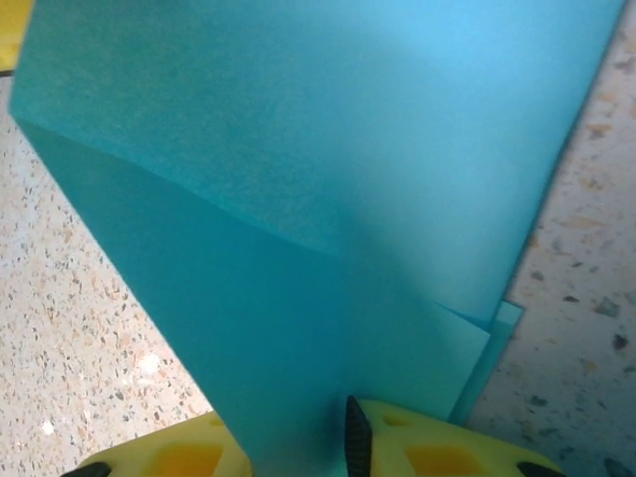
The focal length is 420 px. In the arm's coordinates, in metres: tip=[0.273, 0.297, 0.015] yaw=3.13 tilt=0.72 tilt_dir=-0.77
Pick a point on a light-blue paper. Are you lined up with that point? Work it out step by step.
Light-blue paper: pixel (309, 180)
Spot straight below the gripper: (311, 419)
Offset right in the image ≈ 0.003 m
Offset up in the image ≈ 0.052 m
Image right, in the arm's axes = (cos(yaw), sin(yaw)) = (cos(3.13), sin(3.13)) = (-1.000, 0.012)
Image up, in the arm's axes = (-sin(yaw), cos(yaw)) = (-0.012, -1.000)
Move = offset right × image right + offset up × image up = 0.003 × (-1.000, 0.012) + 0.052 × (-0.012, -1.000) = (-0.004, -0.052) m
New position = tip + move = (0.273, 0.297) + (-0.004, -0.052) = (0.269, 0.245) m
Distance to move = √((-0.004)² + (-0.052)²) = 0.052 m
Lined up (within 0.02 m)? 0.052 ≥ 0.02, so no
